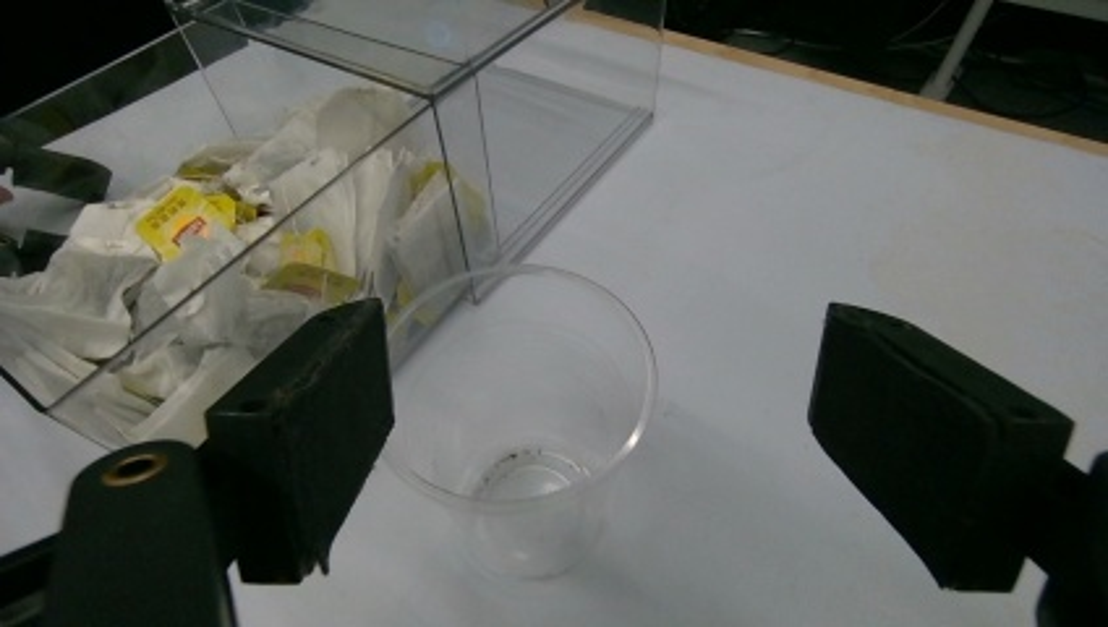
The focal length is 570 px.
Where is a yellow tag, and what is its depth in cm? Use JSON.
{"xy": [181, 215], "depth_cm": 23.0}
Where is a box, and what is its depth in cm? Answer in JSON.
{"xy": [333, 150], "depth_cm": 22.1}
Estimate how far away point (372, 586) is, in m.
0.195
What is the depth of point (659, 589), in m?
0.192
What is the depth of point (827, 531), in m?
0.201
